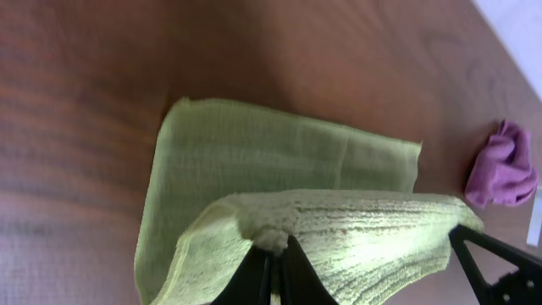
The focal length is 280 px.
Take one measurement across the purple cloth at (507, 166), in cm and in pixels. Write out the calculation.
True span ≈ 13.8 cm
Endpoints: (494, 202), (523, 129)
Span in the image = √((523 - 494)² + (202 - 129)²) = 79 px
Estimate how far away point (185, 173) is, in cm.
17.5
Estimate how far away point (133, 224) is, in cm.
16.3
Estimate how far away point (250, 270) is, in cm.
6.8
